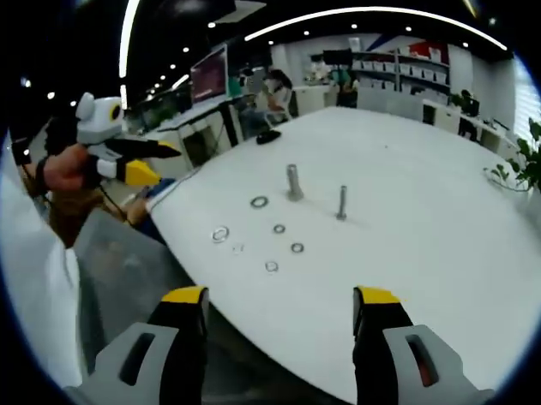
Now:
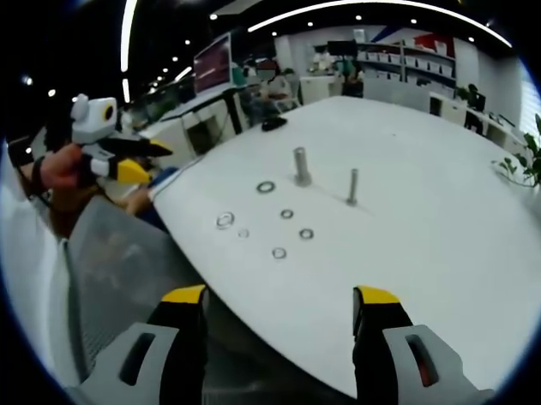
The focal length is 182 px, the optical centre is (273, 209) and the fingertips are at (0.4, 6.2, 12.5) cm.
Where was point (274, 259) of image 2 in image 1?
[267, 272]
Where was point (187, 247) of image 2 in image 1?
[184, 258]
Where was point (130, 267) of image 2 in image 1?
[130, 275]
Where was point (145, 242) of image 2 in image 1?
[143, 253]
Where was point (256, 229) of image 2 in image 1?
[250, 244]
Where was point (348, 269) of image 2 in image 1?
[339, 280]
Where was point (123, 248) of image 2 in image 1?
[123, 256]
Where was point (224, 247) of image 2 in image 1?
[219, 261]
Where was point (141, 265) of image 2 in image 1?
[140, 274]
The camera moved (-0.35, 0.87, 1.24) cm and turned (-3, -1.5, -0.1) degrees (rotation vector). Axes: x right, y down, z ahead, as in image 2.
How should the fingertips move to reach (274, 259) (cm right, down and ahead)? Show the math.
In image 1: (267, 272)
Lens distortion: small
Corrected for the turn = (267, 272) rotated by (3, 1.5, 0.1) degrees = (272, 261)
Parallax in x = 272 - 274 = -2 px, too small to triangulate
Depth by eye ≈ 22.5 cm
Right of the camera ≈ 0.1 cm
Down from the camera ≈ 6.4 cm
From the fingertips = (right, down, depth) - fingertips = (0.1, 6.4, 22.5) - (0.4, 6.2, 12.5) = (-0.3, 0.2, 10.0) cm
Is that point where the fingertips would close? no
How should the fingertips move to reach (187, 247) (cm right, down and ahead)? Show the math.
In image 1: (184, 258)
Lens distortion: too large to triangulate
Depth by eye ≈ 26.8 cm
Right of the camera ≈ -14.0 cm
Down from the camera ≈ 6.2 cm
From the fingertips = (right, down, depth) - fingertips = (-14.0, 6.2, 26.8) - (0.4, 6.2, 12.5) = (-14.4, 0.0, 14.3) cm
Is that point where the fingertips would close? no
